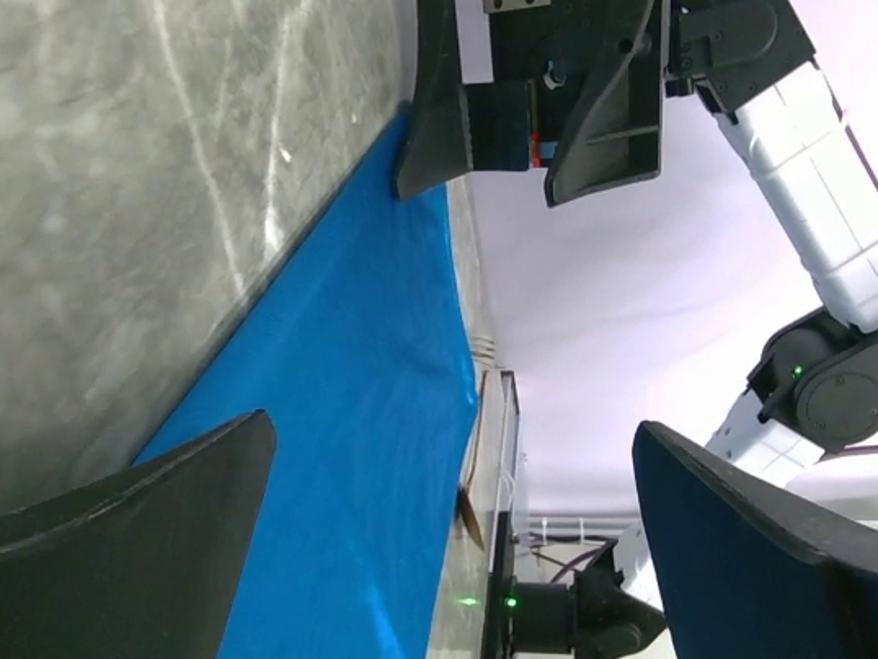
**The blue cloth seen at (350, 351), relative to the gripper: left side or right side?**
left

**After going 5 centimeters forward, am I still short of the blue cloth?**
yes

